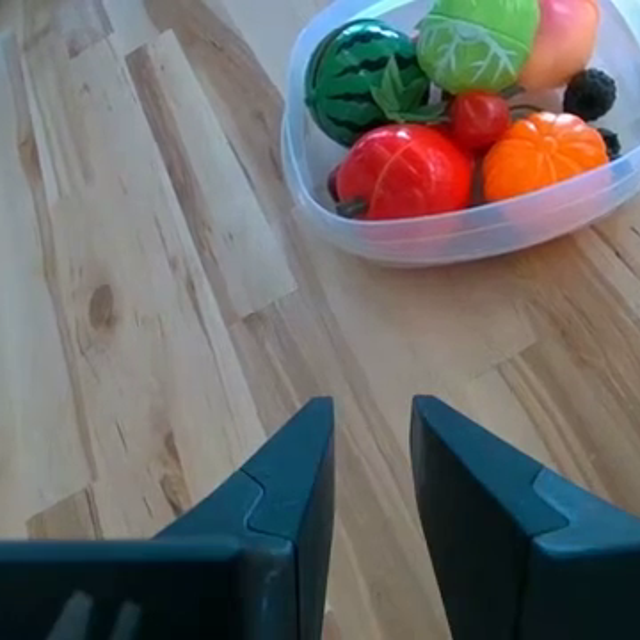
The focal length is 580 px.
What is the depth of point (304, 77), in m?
0.311
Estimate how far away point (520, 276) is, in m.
0.267
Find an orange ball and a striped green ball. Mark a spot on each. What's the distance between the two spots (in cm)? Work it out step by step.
Orange ball: pixel (548, 150), depth ≈ 25.2 cm
Striped green ball: pixel (354, 52), depth ≈ 28.2 cm
Offset in the image plane ≈ 10.1 cm
Depth offset = 28.2 − 25.2 = 3.0 cm
Straight-line distance = √(offset in the image plane² + depth offset²) = √(10.1² + 3.0²) = 10.5 cm
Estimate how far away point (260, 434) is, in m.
0.272
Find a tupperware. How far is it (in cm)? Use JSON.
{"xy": [488, 230], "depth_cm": 24.5}
